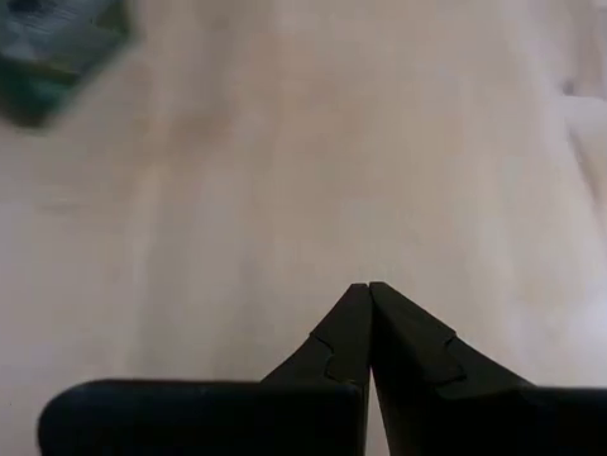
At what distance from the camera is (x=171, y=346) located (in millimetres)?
116

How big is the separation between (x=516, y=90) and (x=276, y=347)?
0.161 metres

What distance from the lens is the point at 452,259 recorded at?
144 millimetres

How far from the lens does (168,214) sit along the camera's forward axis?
13.3 cm

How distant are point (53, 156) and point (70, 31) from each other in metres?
0.039

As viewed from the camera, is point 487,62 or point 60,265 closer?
point 60,265

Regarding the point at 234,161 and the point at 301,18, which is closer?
the point at 234,161

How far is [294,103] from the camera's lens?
16.1 cm

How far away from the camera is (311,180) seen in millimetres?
147

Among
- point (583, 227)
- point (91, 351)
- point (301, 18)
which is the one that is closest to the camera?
point (91, 351)

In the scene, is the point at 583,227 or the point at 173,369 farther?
the point at 583,227

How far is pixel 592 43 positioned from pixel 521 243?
14.3 cm

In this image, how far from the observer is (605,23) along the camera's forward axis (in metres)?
0.226

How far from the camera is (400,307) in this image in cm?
8.6

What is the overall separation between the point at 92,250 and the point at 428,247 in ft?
0.358

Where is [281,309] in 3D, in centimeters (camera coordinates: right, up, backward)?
(-0.7, -2.5, -12.6)

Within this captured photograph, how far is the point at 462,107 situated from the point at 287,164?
0.086 m

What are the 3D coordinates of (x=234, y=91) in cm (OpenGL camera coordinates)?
(-2.6, 5.2, -15.8)

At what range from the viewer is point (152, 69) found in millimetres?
156

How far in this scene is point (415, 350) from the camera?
66mm

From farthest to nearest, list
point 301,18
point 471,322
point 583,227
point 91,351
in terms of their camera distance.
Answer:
point 301,18, point 583,227, point 471,322, point 91,351

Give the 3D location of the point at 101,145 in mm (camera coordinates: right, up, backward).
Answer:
(-67, 28, -139)

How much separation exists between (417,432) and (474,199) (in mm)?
116
